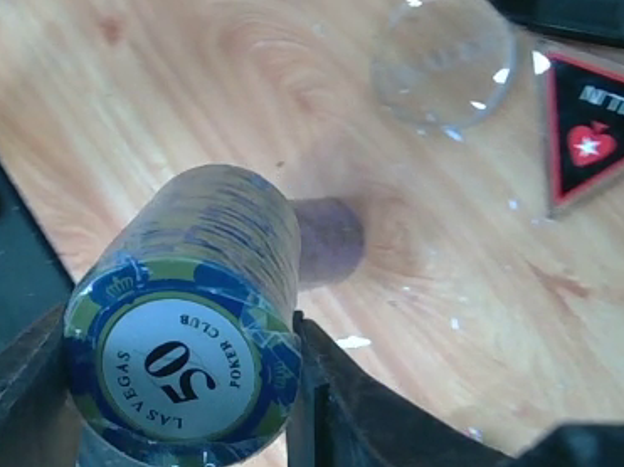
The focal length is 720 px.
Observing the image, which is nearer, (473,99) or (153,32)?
(473,99)

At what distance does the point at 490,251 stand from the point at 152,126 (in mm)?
185

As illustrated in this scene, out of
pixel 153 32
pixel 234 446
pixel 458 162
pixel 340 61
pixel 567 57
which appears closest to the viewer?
pixel 234 446

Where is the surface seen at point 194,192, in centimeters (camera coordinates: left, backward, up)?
(2.5, -14.9, 0.9)

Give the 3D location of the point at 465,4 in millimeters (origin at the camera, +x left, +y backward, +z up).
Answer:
(-60, -299, 92)

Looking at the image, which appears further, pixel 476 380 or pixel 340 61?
pixel 340 61

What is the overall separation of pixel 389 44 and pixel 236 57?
80mm

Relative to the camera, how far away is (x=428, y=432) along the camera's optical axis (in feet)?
0.281

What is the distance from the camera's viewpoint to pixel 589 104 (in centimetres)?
28.1

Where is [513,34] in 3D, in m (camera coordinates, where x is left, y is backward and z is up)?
(-0.077, -0.294, 0.078)

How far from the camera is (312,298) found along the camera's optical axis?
13.42 inches

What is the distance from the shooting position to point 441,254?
1.031 feet

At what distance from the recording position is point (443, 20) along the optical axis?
0.996ft

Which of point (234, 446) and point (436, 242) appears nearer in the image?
point (234, 446)

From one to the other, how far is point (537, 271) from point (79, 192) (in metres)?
0.248

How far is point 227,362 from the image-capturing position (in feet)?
0.372

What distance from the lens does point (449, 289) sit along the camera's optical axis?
1.028 feet

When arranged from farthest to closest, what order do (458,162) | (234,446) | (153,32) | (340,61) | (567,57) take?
(153,32) > (340,61) > (458,162) > (567,57) > (234,446)

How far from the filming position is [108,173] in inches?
15.50

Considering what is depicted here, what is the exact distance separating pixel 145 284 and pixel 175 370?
0.049ft

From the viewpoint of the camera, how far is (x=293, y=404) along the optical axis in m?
0.116

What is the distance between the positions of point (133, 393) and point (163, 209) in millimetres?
39

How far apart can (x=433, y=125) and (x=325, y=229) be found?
0.208ft
